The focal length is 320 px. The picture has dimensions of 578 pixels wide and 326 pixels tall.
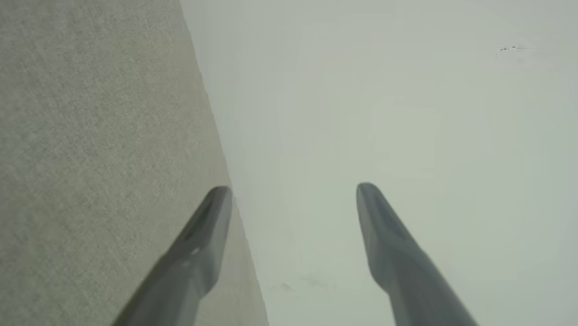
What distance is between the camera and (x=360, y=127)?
65.0cm

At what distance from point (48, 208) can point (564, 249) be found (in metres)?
1.076

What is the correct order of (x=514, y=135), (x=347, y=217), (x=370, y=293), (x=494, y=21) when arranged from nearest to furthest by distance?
(x=494, y=21) → (x=514, y=135) → (x=347, y=217) → (x=370, y=293)

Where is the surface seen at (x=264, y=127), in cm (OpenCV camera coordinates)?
(-5.0, -7.2, 66.1)

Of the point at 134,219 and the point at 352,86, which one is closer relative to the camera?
the point at 134,219

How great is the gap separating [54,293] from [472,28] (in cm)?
65.2

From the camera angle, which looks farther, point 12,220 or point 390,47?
point 390,47

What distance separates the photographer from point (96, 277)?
0.191 metres

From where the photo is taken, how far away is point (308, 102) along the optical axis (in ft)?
2.058

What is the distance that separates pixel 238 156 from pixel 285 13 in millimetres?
304

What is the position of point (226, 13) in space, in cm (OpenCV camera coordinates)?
(-10.6, -25.6, 55.3)

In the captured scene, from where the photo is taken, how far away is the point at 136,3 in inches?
10.18

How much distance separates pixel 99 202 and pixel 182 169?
0.107 metres

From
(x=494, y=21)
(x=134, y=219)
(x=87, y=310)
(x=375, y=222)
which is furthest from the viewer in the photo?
(x=494, y=21)

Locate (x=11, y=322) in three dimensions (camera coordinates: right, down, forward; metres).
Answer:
(-0.127, 0.073, 0.143)

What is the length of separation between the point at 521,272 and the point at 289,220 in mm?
672

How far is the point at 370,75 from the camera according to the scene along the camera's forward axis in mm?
593

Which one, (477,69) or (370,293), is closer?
(477,69)

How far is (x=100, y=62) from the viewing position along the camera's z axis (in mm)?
210

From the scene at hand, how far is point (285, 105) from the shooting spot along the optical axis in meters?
0.633

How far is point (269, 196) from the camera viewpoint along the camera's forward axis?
2.476 feet

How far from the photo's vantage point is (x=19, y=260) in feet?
0.490

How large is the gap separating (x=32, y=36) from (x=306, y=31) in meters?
0.459
